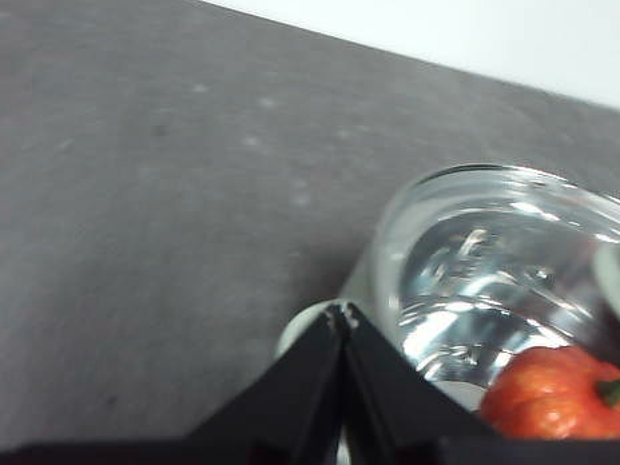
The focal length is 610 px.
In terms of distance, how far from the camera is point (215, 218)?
44.6 centimetres

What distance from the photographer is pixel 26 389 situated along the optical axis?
1.032 ft

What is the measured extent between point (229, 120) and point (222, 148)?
1.78 inches

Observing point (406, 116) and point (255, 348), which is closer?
point (255, 348)

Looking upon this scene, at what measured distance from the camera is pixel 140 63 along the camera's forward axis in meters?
0.572

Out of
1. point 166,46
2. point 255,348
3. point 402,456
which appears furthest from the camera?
point 166,46

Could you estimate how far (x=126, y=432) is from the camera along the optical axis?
1.027 ft

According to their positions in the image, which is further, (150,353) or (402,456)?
(150,353)

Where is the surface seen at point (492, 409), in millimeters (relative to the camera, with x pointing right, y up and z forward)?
(86, -83, 286)

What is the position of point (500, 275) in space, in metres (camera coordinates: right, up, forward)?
(0.106, -0.024, 0.336)

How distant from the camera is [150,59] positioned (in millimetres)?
583

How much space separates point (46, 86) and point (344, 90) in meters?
0.298

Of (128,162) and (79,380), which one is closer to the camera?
(79,380)

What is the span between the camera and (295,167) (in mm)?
524

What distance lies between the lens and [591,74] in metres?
0.856

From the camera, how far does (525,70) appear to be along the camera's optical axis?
2.746 feet

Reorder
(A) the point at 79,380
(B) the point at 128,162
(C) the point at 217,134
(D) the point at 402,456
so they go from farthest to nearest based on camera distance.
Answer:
(C) the point at 217,134 > (B) the point at 128,162 > (A) the point at 79,380 > (D) the point at 402,456

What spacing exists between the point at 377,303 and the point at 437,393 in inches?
5.74

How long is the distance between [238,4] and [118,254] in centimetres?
43.7

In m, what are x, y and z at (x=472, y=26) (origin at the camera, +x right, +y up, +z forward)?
(0.214, 0.272, 0.779)

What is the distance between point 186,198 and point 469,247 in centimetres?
22.3

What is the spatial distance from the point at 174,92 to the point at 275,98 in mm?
101

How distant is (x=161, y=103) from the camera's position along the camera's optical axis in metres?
0.534
